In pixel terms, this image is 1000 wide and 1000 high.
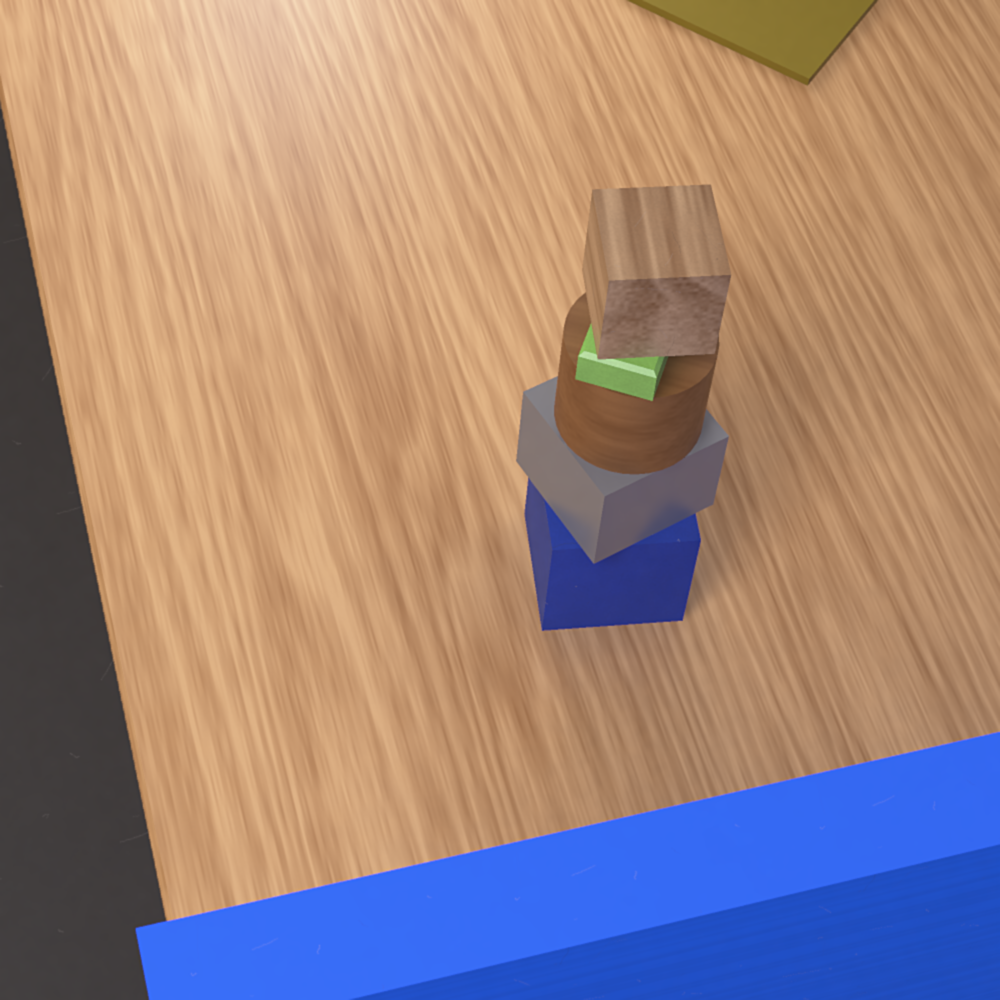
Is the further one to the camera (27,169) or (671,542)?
(27,169)

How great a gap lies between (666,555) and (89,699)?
0.802 meters

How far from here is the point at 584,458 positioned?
0.715 meters

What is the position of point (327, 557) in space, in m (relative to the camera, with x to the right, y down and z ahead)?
(-0.064, 0.021, 0.798)

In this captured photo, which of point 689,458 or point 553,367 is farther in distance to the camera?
point 553,367

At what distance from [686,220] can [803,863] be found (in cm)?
33.1

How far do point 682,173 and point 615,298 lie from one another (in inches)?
11.41

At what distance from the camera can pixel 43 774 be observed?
143.6cm

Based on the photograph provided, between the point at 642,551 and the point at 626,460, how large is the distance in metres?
0.053

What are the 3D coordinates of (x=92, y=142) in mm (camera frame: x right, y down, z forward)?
(-172, -151, 914)

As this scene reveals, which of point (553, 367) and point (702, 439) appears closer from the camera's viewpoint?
point (702, 439)

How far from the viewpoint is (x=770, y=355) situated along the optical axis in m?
0.866

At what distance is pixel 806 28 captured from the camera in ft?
3.191

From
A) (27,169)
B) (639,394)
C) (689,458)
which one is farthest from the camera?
(27,169)

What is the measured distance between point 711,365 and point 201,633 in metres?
0.215

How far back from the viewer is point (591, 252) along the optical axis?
0.669 metres

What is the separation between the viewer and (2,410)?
160.9 centimetres

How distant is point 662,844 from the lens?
0.358 m

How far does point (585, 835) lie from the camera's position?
35.8 centimetres

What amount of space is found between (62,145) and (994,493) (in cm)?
41.1

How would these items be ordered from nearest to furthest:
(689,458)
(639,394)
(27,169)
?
(639,394) < (689,458) < (27,169)

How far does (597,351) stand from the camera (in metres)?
0.669

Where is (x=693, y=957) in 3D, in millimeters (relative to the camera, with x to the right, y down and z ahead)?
(33, 77, 365)
